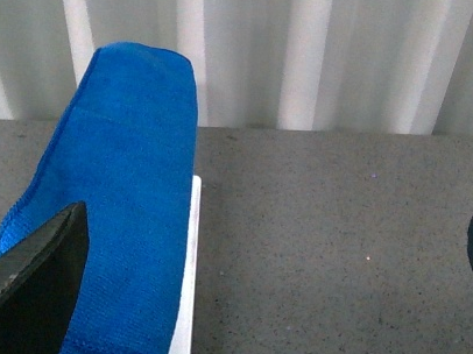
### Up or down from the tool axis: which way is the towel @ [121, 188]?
down

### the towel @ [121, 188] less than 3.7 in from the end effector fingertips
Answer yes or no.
no

